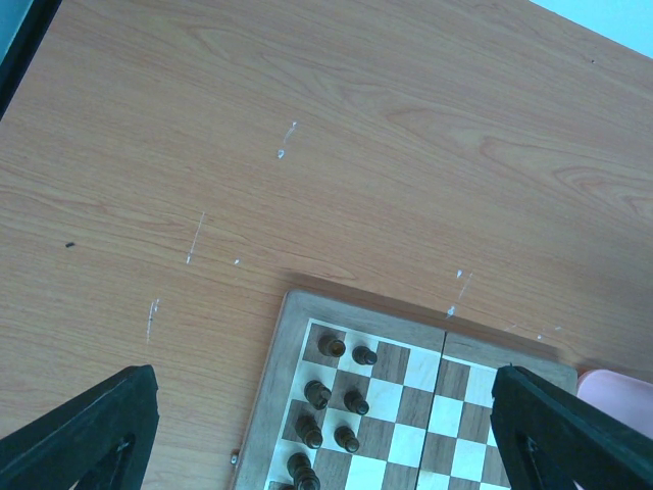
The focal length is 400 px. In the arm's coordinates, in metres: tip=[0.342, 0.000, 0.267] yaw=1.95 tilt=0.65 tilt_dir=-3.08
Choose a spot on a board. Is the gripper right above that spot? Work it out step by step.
Board: pixel (424, 436)
Going straight down, the gripper lands at: (257, 340)
Gap right in the picture ≈ 0.138 m
Gap up in the picture ≈ -0.080 m
Picture right, in the arm's axes = (cos(yaw), sin(yaw)) = (cos(1.95), sin(1.95)) = (-0.370, 0.929)
Picture up, in the arm's axes = (-sin(yaw), cos(yaw)) = (-0.929, -0.370)
Move = gap right · picture right + gap up · picture up = 0.138 · (-0.370, 0.929) + (-0.080) · (-0.929, -0.370) = (0.023, 0.158) m
Goal = tip + move = (0.342, 0.000) + (0.023, 0.158) = (0.365, 0.158) m
Length of the move = √(0.023² + 0.158²) = 0.160 m
Lined up (within 0.02 m)? 0.160 ≥ 0.02, so no
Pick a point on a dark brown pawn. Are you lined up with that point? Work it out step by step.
Dark brown pawn: pixel (345, 438)
Going straight down, the gripper lands at: (257, 340)
Gap right in the picture ≈ 0.065 m
Gap up in the picture ≈ -0.073 m
Picture right, in the arm's axes = (cos(yaw), sin(yaw)) = (cos(1.95), sin(1.95)) = (-0.370, 0.929)
Picture up, in the arm's axes = (-sin(yaw), cos(yaw)) = (-0.929, -0.370)
Move = gap right · picture right + gap up · picture up = 0.065 · (-0.370, 0.929) + (-0.073) · (-0.929, -0.370) = (0.044, 0.087) m
Goal = tip + move = (0.342, 0.000) + (0.044, 0.087) = (0.386, 0.087) m
Length of the move = √(0.044² + 0.087²) = 0.097 m
Lined up (within 0.02 m)? 0.097 ≥ 0.02, so no
